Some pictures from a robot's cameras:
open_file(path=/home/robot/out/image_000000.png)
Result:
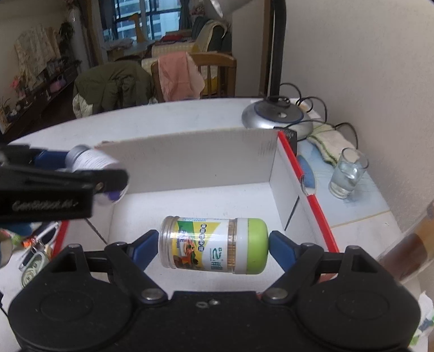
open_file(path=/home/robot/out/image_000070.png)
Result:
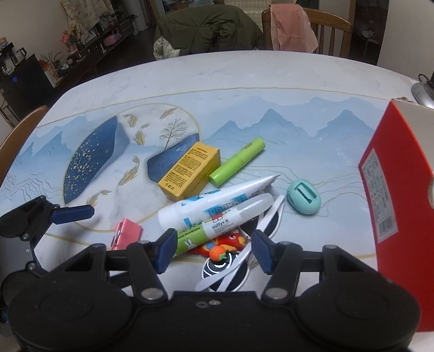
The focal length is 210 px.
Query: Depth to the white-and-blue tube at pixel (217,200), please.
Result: 18.8 cm, roughly.
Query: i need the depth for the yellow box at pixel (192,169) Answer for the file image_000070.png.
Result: 22.2 cm, roughly.
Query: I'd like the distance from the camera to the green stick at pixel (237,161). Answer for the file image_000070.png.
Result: I'd estimate 24.1 cm.
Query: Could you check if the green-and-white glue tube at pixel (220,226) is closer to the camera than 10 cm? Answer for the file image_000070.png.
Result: No
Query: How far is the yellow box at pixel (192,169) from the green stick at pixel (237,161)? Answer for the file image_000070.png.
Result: Looks like 5.5 cm.
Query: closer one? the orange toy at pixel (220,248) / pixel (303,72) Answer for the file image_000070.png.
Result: The orange toy at pixel (220,248) is in front.
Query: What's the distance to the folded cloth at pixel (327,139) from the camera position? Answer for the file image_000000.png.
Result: The depth is 43.3 cm.
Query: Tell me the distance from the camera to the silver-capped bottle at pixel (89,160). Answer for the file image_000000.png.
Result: Roughly 15.6 cm.
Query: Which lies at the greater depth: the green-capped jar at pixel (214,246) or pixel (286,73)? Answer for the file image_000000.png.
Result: It would be pixel (286,73).
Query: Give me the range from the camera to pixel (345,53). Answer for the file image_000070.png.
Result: I'd say 77.5 cm.
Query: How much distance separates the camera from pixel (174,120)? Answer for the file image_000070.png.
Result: Its depth is about 32.1 cm.
